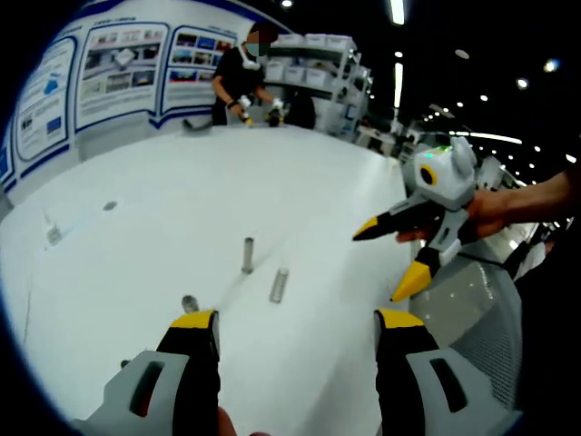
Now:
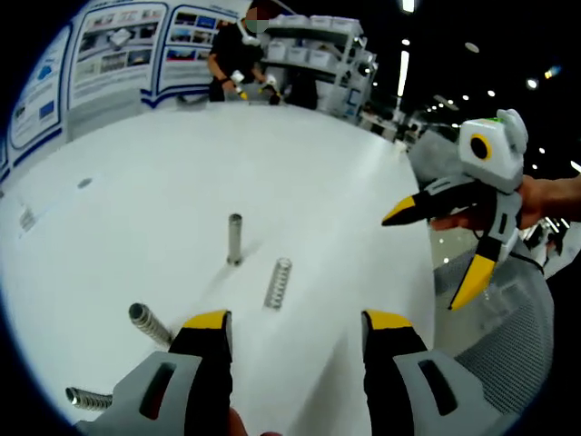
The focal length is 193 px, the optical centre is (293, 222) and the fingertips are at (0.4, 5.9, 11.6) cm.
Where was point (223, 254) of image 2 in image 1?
[238, 266]
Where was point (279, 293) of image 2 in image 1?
[280, 293]
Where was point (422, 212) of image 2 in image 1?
[385, 228]
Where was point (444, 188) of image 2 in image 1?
[403, 209]
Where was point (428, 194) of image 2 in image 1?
[389, 215]
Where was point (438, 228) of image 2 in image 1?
[401, 240]
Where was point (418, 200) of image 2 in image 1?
[380, 220]
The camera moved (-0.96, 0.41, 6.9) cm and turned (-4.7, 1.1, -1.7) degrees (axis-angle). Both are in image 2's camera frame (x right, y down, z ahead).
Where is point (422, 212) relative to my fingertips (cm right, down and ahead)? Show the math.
Match in image 1: (385, 228)
Lens distortion: too large to triangulate
Estimated depth ≈ 18.5 cm
Right of the camera ≈ 14.8 cm
Down from the camera ≈ -1.2 cm
From the fingertips = (right, down, depth) - fingertips = (14.8, -1.2, 18.5) - (0.4, 5.9, 11.6) = (14.4, -7.1, 6.9) cm
Would the fingertips close on that exact spot? no
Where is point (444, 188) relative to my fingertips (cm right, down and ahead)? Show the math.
Match in image 1: (403, 209)
Lens distortion: too large to triangulate
Estimated depth ≈ 16.8 cm
Right of the camera ≈ 17.2 cm
Down from the camera ≈ -3.9 cm
From the fingertips = (right, down, depth) - fingertips = (17.2, -3.9, 16.8) - (0.4, 5.9, 11.6) = (16.8, -9.8, 5.2) cm
Would the fingertips close on that exact spot? no
